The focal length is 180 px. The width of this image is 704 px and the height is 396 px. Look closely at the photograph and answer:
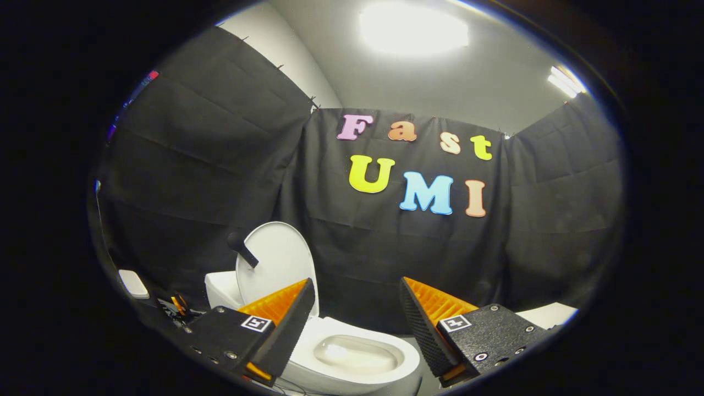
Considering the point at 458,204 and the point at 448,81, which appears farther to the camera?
the point at 448,81

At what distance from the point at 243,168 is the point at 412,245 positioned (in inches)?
48.87

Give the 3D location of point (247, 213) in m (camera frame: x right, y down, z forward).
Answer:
(-0.759, 0.061, 1.065)

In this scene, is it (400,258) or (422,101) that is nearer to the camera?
(400,258)

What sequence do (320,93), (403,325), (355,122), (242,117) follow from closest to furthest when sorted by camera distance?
(242,117) < (403,325) < (355,122) < (320,93)

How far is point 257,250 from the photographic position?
399 millimetres

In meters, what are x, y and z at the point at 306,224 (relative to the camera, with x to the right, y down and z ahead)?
(-0.371, 0.157, 1.231)

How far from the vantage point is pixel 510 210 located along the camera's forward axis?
978 mm

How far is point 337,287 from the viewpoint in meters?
1.124

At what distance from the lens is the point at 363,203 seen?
121.4 cm

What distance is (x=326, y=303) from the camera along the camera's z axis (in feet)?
3.653

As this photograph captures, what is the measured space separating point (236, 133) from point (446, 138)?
151.7 cm

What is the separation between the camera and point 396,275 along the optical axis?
1084mm

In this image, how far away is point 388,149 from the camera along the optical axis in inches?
50.45

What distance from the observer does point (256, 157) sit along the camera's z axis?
3.450ft

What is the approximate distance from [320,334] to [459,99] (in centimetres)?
307.0

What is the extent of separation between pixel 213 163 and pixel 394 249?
4.208 feet

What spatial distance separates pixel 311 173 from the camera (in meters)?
1.279

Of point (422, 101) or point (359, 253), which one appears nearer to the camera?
point (359, 253)

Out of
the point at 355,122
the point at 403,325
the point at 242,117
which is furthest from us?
the point at 355,122

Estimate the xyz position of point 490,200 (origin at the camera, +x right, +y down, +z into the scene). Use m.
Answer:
(0.958, -0.040, 1.060)

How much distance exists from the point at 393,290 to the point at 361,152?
1.154 m

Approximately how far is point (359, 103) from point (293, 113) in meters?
1.790
